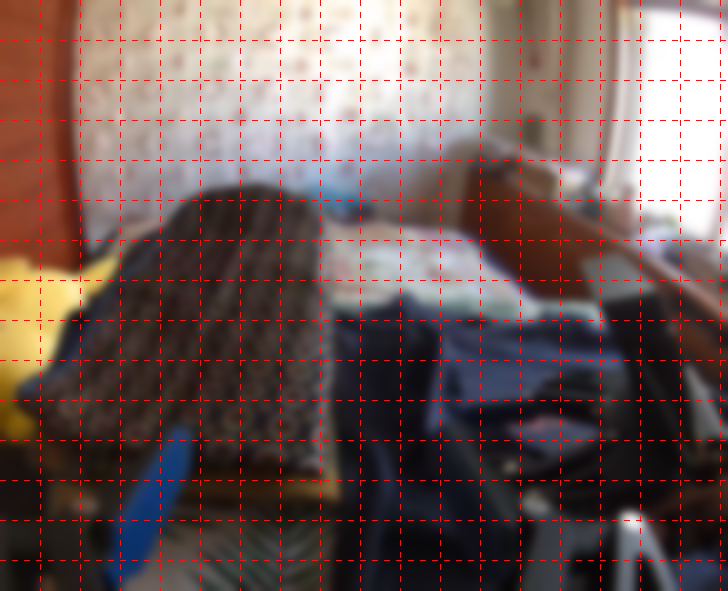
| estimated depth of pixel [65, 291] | 0.486 m |
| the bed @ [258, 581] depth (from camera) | 0.148 m |
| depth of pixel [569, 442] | 0.266 m |
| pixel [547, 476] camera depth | 0.160 m |
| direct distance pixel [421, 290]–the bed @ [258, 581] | 0.993 m |
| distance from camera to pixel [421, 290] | 1.101 m |
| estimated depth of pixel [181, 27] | 1.358 m |
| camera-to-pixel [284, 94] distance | 1.720 m |
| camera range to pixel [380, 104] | 1.877 m |
